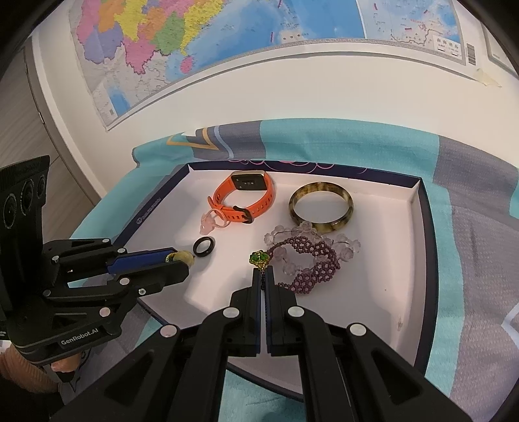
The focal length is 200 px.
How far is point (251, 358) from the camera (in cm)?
11.2
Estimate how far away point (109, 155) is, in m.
0.642
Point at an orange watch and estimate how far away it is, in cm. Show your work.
Position in the image: (253, 179)
Endpoints: (224, 216), (267, 174)
Size in pixels = √((267 − 224)² + (216 − 174)²) = 60 px
Physical size ≈ 6.3 cm
Distance from the camera = focal length × physical size / size in pixels = 200 × 6.3 / 60 = 21.0 cm
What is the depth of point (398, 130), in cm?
18.4
